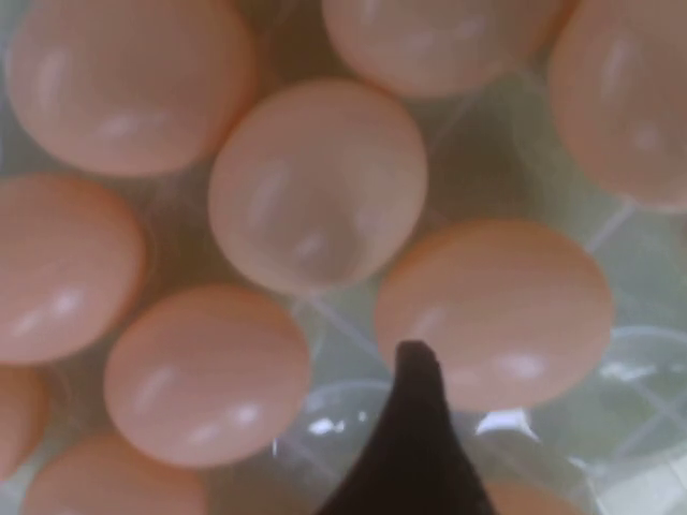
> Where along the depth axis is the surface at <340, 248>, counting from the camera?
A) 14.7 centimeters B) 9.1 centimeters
A
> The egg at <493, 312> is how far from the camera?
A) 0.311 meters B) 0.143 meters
B
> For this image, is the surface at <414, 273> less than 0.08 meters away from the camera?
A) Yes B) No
B
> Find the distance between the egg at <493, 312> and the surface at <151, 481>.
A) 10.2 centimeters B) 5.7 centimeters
A
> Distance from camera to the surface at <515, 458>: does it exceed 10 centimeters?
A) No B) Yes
B
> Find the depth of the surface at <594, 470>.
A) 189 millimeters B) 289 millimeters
A
